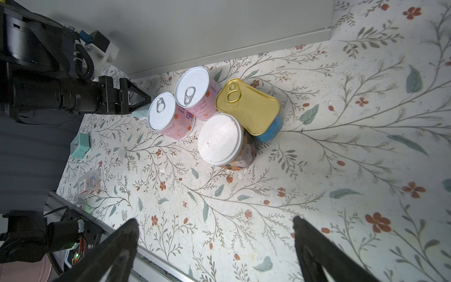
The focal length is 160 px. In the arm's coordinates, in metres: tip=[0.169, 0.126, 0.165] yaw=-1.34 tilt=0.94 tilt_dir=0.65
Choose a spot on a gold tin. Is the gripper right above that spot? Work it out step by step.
Gold tin: at (252, 107)
Spot straight below the gripper: (269, 211)
Gap right in the image ≈ 0.004 m
Gap up in the image ≈ 0.130 m
Image right, in the arm's axes = (cos(yaw), sin(yaw)) = (cos(-1.34), sin(-1.34)) = (0.229, -0.973)
Image up, in the arm's axes = (-sin(yaw), cos(yaw)) = (0.973, 0.229)
Move = gap right × image right + gap up × image up = 0.004 × (0.229, -0.973) + 0.130 × (0.973, 0.229) = (0.127, 0.026) m
New position = tip + move = (0.169, 0.126) + (0.127, 0.026) = (0.296, 0.152) m
Distance to move = √(0.127² + 0.026²) = 0.130 m
Lined up (within 0.02 m)? 0.130 ≥ 0.02, so no
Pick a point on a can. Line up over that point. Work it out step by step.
Can: at (196, 88)
Spot straight below the gripper: (269, 211)
Gap right in the image ≈ -0.087 m
Gap up in the image ≈ 0.185 m
Image right, in the arm's axes = (cos(yaw), sin(yaw)) = (cos(-1.34), sin(-1.34)) = (0.229, -0.973)
Image up, in the arm's axes = (-sin(yaw), cos(yaw)) = (0.973, 0.229)
Move = gap right × image right + gap up × image up = -0.087 × (0.229, -0.973) + 0.185 × (0.973, 0.229) = (0.160, 0.127) m
New position = tip + move = (0.169, 0.126) + (0.160, 0.127) = (0.329, 0.253) m
Distance to move = √(0.160² + 0.127²) = 0.204 m
Lined up before the move (within 0.02 m)? 0.204 ≥ 0.02, so no
